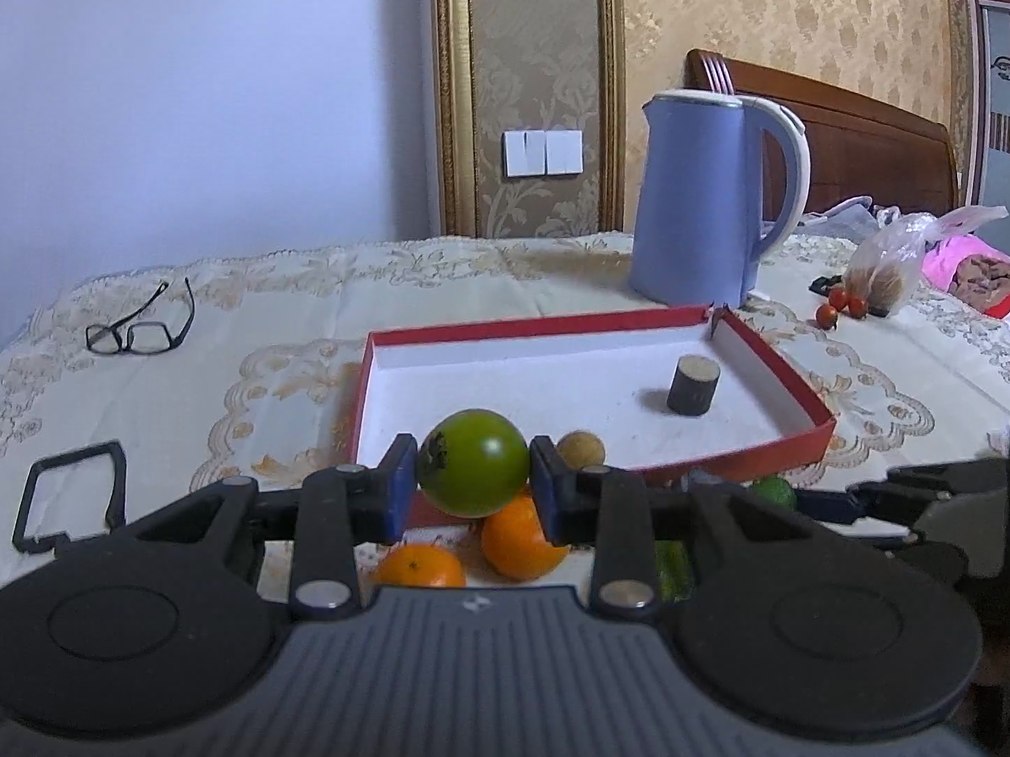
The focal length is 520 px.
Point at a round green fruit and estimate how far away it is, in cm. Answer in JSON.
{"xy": [473, 462], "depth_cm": 13.5}
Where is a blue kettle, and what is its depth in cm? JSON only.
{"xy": [700, 245], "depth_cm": 49.7}
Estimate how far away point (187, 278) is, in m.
0.641
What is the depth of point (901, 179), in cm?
134.0
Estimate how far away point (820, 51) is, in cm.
118.3
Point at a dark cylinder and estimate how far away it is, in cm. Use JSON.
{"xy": [697, 373], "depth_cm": 34.2}
